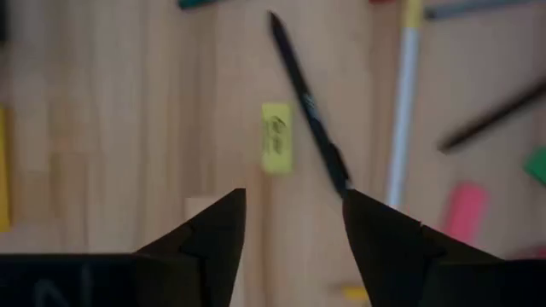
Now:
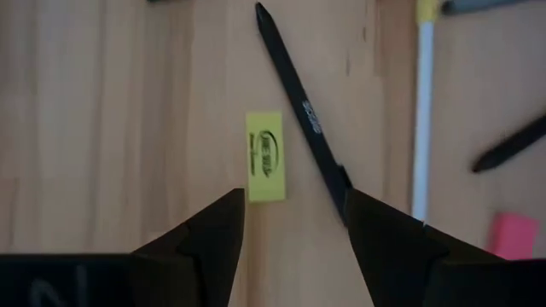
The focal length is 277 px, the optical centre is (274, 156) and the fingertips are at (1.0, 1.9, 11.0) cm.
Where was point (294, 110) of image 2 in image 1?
[300, 100]
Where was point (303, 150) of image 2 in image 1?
[306, 132]
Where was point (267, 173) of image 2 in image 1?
[279, 151]
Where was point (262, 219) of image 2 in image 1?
[273, 188]
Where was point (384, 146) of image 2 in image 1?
[370, 129]
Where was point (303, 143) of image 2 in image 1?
[306, 127]
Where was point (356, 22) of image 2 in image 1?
[352, 25]
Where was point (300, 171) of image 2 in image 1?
[304, 149]
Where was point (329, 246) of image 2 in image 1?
[325, 209]
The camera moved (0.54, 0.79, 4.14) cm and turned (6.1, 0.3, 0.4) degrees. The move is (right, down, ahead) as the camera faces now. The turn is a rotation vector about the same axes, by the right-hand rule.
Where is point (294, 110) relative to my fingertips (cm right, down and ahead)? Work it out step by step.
In image 1: (300, 100)
Lens distortion: small
Without the rotation = (300, 100) rotated by (-6.1, -0.3, -0.4) degrees = (298, 130)
Parallax in y = 130 - 110 = 20 px
Pixels from centre = 130 - 156 = -26 px
Depth = (focal length × move down - pixels from centre × move ahead) / parallax = (277 × 0.79 - (-26) × 4.14) / 20 = (218.83 - (-107.64)) / 20 = 326.47 / 20 = 16.3 cm
Right of the camera = (x - centre x) × depth / focal length = (294 - 274) × 16.3 / 277 = 1.2 cm
Down from the camera = (y - centre y) × depth / focal length = (110 - 156) × 16.3 / 277 = -2.7 cm
Offset = (right, down, depth) - fingertips = (1.2, -2.7, 16.3) - (1.0, 1.9, 11.0) = (0.2, -4.6, 5.3) cm
Between the fingers? no
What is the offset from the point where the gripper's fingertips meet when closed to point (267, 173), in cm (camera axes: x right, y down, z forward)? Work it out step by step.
In image 1: (279, 151)
Lens distortion: small, but there's too little parallax to triangulate reliably
Depth by eye ≈ 15.5 cm
Right of the camera = (x - centre x) × depth / focal length = (267 - 274) × 15.5 / 277 = -0.4 cm
Down from the camera = (y - centre y) × depth / focal length = (173 - 156) × 15.5 / 277 = 1.0 cm
Offset = (right, down, depth) - fingertips = (-0.4, 1.0, 15.5) - (1.0, 1.9, 11.0) = (-1.4, -0.9, 4.5) cm
Between the fingers? no
